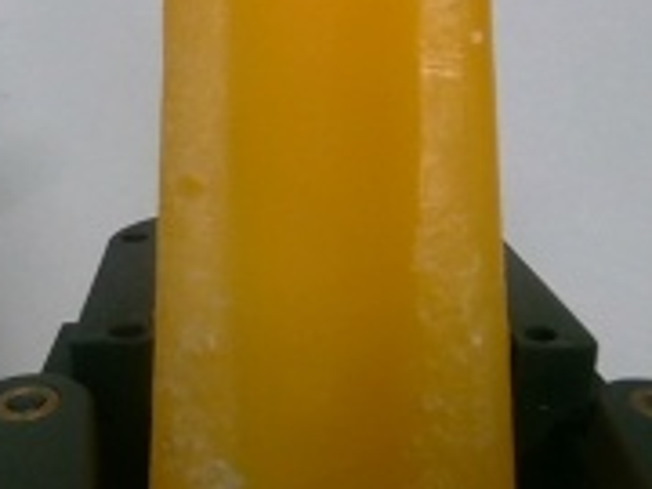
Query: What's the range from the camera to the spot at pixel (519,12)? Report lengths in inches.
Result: Estimated at 10.2 in.
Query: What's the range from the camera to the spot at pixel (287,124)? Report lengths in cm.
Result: 7.8 cm, roughly.
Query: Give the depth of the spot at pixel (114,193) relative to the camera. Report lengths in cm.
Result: Somewhere near 20.5 cm.
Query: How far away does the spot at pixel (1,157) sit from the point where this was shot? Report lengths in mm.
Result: I'd say 201 mm.
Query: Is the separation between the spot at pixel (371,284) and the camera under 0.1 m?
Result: yes
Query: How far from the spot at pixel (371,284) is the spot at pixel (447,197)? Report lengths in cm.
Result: Somewhere around 1.2 cm.
